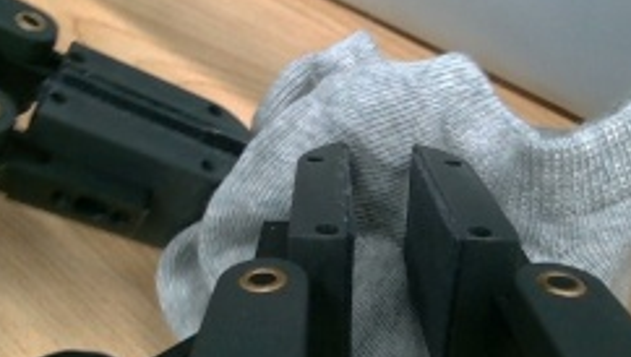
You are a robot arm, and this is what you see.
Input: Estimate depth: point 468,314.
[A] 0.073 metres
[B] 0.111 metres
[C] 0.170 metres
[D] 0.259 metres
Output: A
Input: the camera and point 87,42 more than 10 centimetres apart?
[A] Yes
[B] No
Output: A
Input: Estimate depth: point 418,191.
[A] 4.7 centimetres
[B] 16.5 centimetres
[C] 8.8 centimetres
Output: C
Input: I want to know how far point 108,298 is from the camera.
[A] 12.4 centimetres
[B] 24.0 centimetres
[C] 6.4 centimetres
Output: A
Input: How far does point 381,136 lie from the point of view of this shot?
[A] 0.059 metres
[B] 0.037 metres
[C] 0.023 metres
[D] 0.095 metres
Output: D
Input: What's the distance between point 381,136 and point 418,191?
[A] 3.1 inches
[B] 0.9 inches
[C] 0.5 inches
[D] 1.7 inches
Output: C
